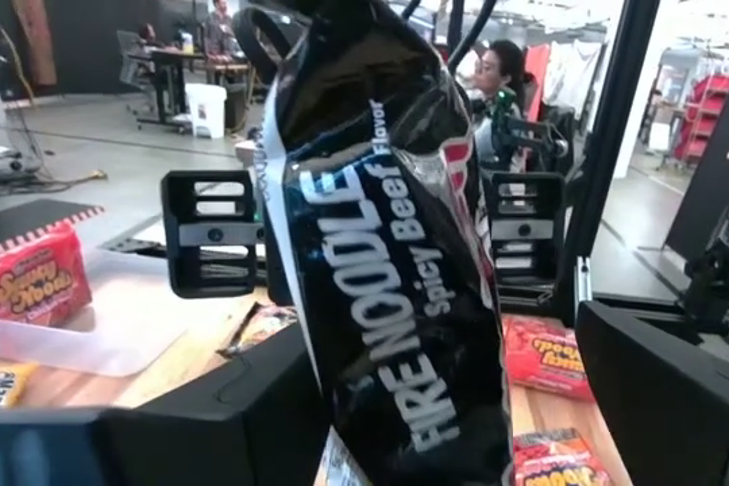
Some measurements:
Query: sideways offset the dark Maruchan beef noodle packet at x=365, y=161 vs gripper
Give it in cm.
Result: Left 2.0 centimetres
Query: Estimate the camera's range to the dark Maruchan beef noodle packet at x=365, y=161. Give it in cm.
Result: ~7.1 centimetres
Query: Compute the up-down displacement of the dark Maruchan beef noodle packet at x=365, y=161 from the gripper's pointing axis in the tool frame. Give it in cm.
Result: Up 4.4 centimetres
